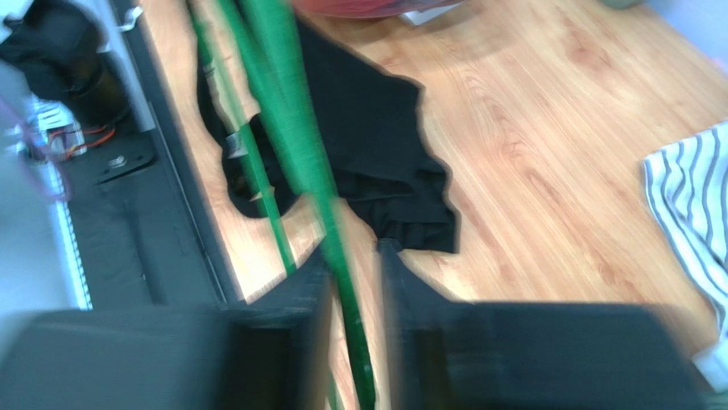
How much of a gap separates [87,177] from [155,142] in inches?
3.36

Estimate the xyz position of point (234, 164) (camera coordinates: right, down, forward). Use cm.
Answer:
(-14.8, -4.7, 43.6)

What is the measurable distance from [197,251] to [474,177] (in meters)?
0.329

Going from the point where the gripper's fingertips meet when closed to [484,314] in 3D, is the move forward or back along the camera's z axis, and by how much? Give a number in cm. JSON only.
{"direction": "back", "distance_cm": 11.5}

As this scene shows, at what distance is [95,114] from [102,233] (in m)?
0.142

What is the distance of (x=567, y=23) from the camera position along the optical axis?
54.5cm

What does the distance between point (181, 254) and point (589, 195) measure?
0.472 m

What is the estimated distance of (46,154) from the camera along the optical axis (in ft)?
1.448

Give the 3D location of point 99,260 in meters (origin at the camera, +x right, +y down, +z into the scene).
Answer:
(-0.279, 0.061, 0.391)

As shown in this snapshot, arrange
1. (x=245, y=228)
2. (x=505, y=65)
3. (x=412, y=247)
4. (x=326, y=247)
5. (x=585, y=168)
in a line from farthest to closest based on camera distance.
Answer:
1. (x=505, y=65)
2. (x=585, y=168)
3. (x=245, y=228)
4. (x=412, y=247)
5. (x=326, y=247)

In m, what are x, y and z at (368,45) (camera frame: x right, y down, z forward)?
(0.013, -0.226, 0.524)

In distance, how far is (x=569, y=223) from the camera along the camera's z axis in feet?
1.365

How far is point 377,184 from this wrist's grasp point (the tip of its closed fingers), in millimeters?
246

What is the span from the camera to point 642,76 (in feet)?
1.656

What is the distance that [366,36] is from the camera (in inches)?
20.89

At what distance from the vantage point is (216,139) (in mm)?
458

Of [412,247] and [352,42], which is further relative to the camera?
[352,42]

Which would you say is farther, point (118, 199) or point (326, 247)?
point (118, 199)

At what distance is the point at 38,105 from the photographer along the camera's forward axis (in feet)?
1.546

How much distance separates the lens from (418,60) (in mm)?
513

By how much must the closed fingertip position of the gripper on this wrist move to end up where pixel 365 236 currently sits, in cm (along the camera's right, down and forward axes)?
(0.7, 1.9, 25.9)

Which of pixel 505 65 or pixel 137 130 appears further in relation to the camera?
pixel 505 65

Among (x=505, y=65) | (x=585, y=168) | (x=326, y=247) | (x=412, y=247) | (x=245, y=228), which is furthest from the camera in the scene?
(x=505, y=65)

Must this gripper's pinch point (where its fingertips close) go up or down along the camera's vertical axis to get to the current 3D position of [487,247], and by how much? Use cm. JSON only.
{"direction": "down", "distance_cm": 3.2}

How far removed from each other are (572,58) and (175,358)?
62.0 centimetres

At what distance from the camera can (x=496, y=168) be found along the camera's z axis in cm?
44.5

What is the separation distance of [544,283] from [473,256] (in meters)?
0.078
